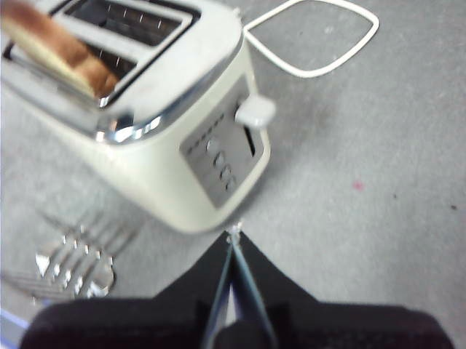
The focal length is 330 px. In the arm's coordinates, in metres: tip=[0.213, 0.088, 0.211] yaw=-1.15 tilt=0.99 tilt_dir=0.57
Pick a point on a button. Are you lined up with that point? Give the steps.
Button: pixel (255, 111)
Spot straight below the gripper: (285, 328)
Offset right in the picture: about -0.001 m
Offset up in the picture: about 0.132 m
Picture right, in the arm's axes = (cos(yaw), sin(yaw)) = (cos(-1.15), sin(-1.15)) = (0.408, -0.913)
Picture up, in the arm's axes = (-sin(yaw), cos(yaw)) = (0.913, 0.408)
Move = offset right * picture right + offset up * picture up = -0.001 * (0.408, -0.913) + 0.132 * (0.913, 0.408) = (0.120, 0.055) m
New position = tip + move = (0.213, 0.088) + (0.120, 0.055) = (0.333, 0.143) m
Length of the move = sqrt(0.120^2 + 0.055^2) = 0.132 m
Lined up (within 0.02 m)? 0.132 >= 0.02, so no
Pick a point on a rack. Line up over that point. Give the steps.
Rack: pixel (72, 258)
Spot straight below the gripper: (285, 328)
Offset right in the picture: about -0.240 m
Offset up in the picture: about 0.080 m
Picture right, in the arm's axes = (cos(yaw), sin(yaw)) = (cos(-1.15), sin(-1.15)) = (0.408, -0.913)
Picture up, in the arm's axes = (-sin(yaw), cos(yaw)) = (0.913, 0.408)
Move = offset right * picture right + offset up * picture up = -0.240 * (0.408, -0.913) + 0.080 * (0.913, 0.408) = (-0.025, 0.252) m
New position = tip + move = (0.213, 0.088) + (-0.025, 0.252) = (0.188, 0.340) m
Length of the move = sqrt((-0.025)^2 + 0.252^2) = 0.253 m
Lined up to begin with (within 0.02 m)? 0.253 >= 0.02, so no
